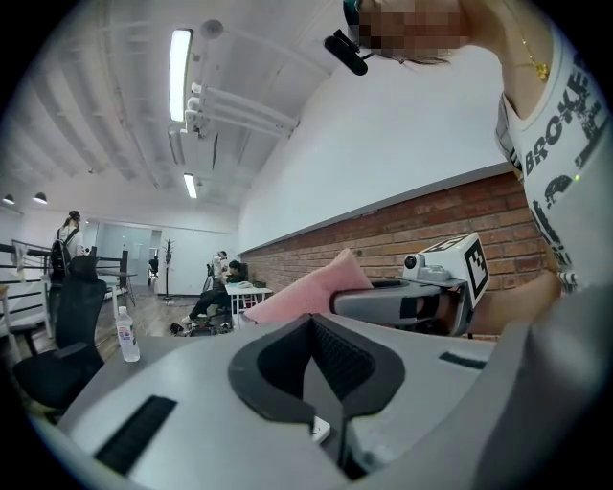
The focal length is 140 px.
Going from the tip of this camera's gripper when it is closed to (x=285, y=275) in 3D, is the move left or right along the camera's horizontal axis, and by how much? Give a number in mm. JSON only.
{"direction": "left", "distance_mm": 272}

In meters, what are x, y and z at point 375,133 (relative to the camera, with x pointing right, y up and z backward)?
(0.395, 0.632, -0.669)

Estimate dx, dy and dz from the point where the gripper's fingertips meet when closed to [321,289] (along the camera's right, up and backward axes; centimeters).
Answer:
(0.5, 1.2, -1.6)

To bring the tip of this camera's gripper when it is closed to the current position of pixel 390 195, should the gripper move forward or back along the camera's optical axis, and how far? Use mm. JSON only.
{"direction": "forward", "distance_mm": 498}

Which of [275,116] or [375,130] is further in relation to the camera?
[275,116]

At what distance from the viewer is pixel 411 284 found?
0.470 ft

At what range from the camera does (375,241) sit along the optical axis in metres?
0.805

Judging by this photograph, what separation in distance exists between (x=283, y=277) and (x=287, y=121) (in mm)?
2002

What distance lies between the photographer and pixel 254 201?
3.012 meters

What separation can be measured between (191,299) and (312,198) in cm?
499.3

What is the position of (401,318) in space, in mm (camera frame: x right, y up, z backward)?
(82, -65, -104)

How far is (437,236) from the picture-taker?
1.742 ft

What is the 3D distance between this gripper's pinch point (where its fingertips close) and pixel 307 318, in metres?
0.013

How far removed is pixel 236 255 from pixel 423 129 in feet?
17.624

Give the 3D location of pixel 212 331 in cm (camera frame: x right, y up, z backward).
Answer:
(-142.5, -133.3, -174.3)

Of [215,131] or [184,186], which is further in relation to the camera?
[184,186]

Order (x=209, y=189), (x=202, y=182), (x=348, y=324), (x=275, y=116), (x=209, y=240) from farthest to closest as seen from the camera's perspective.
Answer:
(x=209, y=240), (x=209, y=189), (x=202, y=182), (x=275, y=116), (x=348, y=324)

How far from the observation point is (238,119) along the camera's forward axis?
1.383 m

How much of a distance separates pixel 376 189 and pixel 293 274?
4.030 feet

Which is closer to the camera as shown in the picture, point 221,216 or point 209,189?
point 209,189

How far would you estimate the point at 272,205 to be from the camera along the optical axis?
78.28 inches

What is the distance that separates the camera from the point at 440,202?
51.8cm

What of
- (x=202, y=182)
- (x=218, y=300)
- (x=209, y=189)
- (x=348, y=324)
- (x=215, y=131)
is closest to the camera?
(x=348, y=324)

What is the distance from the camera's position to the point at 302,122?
148.2cm

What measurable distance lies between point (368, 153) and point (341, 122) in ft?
1.566

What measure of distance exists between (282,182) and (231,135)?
1.516 m

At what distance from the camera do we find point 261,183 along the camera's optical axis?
8.996 feet
